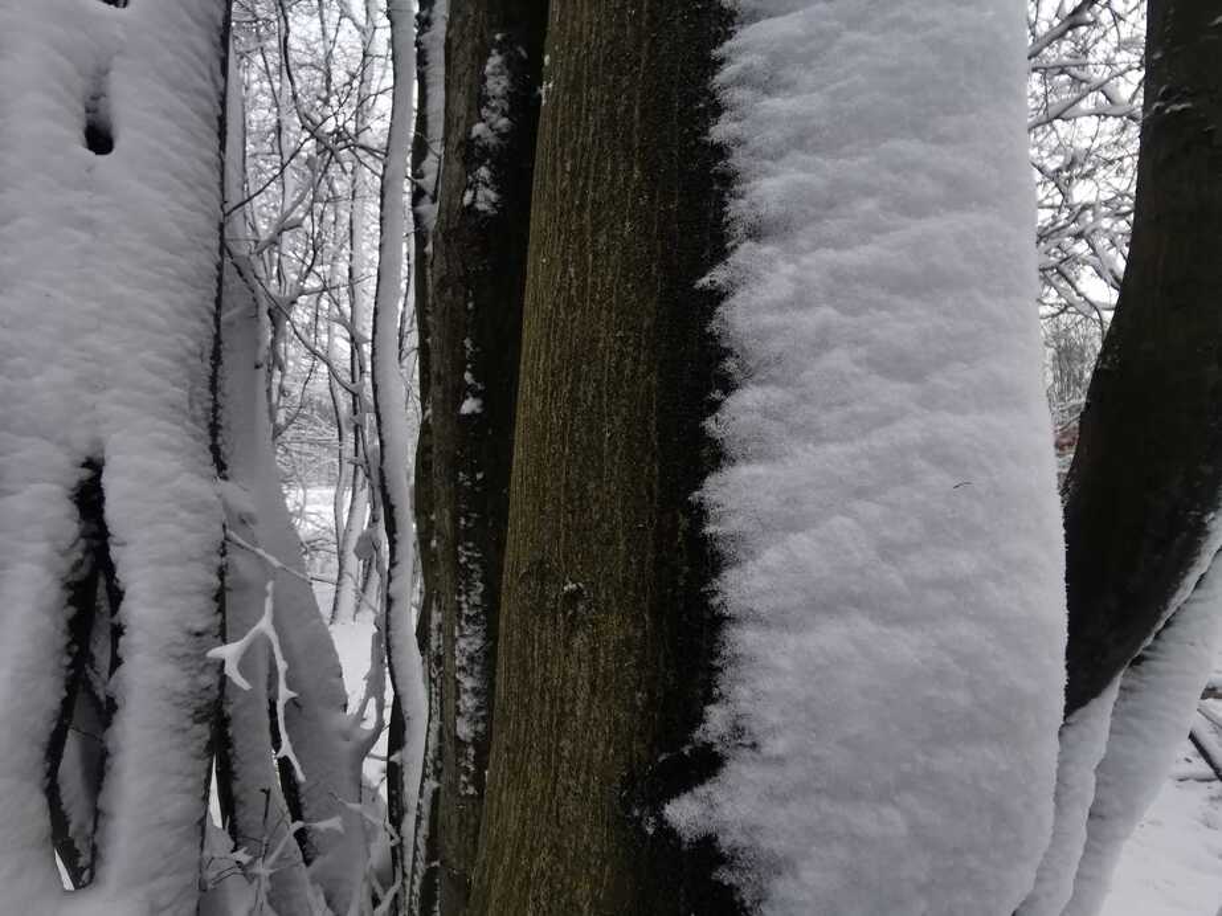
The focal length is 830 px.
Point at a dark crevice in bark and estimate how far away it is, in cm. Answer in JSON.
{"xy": [86, 686], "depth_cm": 55.1}
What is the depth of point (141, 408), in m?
0.517
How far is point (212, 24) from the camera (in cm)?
58.3
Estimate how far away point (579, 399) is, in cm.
31.3
